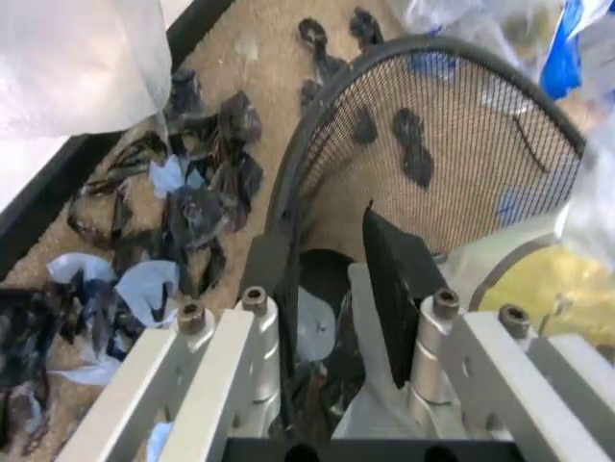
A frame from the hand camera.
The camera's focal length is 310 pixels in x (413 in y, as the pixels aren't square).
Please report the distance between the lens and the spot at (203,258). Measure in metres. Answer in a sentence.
The range from the camera to the spot at (203,258) is 0.370 metres.
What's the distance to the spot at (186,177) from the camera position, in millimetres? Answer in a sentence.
In camera coordinates, the spot at (186,177) has a depth of 379 millimetres.
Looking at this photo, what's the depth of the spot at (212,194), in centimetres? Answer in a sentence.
The distance from the camera to the spot at (212,194) is 38.2 centimetres.
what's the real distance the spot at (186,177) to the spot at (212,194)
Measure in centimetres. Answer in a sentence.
The spot at (186,177) and the spot at (212,194) are 3.5 centimetres apart.
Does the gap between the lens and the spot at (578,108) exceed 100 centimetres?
no
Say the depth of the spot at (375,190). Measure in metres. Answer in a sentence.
The spot at (375,190) sits 0.486 metres from the camera.
